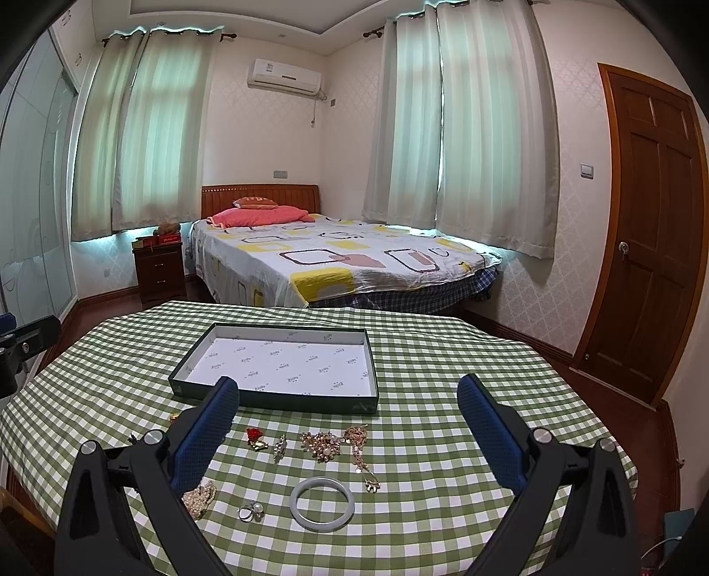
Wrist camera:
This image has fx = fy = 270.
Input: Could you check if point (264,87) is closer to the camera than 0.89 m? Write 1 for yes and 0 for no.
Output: 0
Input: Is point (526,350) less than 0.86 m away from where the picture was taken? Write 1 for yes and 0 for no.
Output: 1
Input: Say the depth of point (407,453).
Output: 0.302 m
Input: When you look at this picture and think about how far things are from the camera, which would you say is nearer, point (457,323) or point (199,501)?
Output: point (199,501)
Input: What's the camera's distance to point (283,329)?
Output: 0.543 m
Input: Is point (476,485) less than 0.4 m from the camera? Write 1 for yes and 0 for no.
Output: 1
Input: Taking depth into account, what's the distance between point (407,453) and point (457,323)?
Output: 0.493 m
